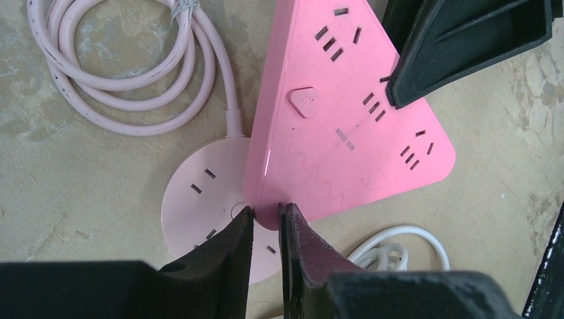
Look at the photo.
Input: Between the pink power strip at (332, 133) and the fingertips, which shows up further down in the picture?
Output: the fingertips
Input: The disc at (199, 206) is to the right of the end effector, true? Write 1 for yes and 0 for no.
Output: 0
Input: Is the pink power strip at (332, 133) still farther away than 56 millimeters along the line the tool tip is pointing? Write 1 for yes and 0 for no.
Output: 0
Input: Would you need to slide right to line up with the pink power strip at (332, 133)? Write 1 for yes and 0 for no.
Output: 1
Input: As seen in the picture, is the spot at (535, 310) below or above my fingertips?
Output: below
